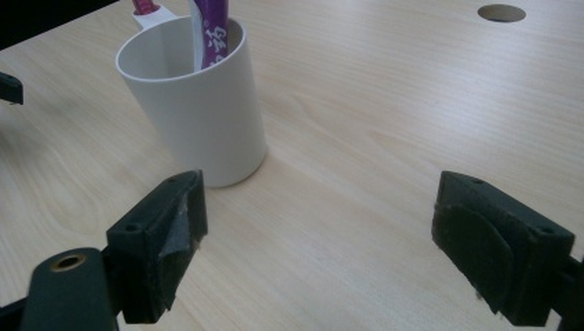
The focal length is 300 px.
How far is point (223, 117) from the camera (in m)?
0.179
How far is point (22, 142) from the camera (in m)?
0.289
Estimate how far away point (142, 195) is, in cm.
22.9
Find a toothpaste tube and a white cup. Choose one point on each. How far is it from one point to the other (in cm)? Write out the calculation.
Toothpaste tube: at (210, 15), depth ≈ 16.4 cm
White cup: at (200, 105), depth ≈ 16.7 cm
Difference in the image plane ≈ 4.9 cm
Depth difference = 16.7 − 16.4 = 0.3 cm
Total distance = √(difference in the image plane² + depth difference²) = √(4.9² + 0.3²) = 4.9 cm
